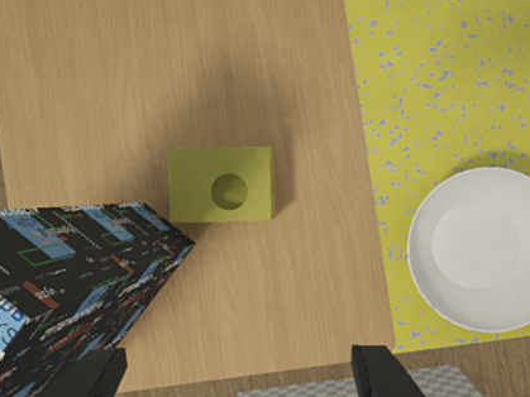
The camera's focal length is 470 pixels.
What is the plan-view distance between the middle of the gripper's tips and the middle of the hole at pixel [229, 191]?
Approx. 5.8 cm.
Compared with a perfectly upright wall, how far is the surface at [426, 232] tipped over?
Approx. 49°.
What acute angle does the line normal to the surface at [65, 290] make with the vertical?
Approx. 90°.
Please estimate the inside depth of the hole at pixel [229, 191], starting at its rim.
Approx. 1.4 cm.
